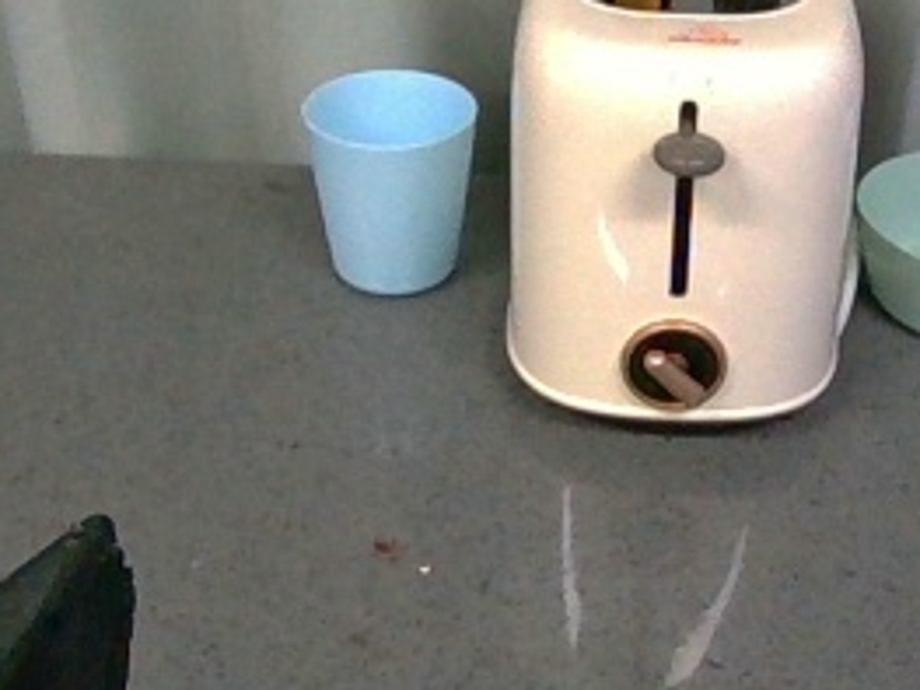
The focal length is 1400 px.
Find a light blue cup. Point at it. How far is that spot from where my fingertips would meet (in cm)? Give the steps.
Where the fingertips would meet: pixel (697, 571), depth ≈ 10.2 cm
Light blue cup: pixel (404, 236), depth ≈ 62.5 cm
Forward = object depth - fingertip depth = 62.5 - 10.2 = 52.3 cm
Right of the fingertips ≈ -8.5 cm
Down from the fingertips ≈ -3.9 cm
Total distance = √(forward² + right² + down²) = √(52.3² + (-8.5)² + (-3.9)²) = 53.1 cm
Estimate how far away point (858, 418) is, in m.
0.575
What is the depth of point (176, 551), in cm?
49.6
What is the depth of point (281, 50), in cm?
72.8
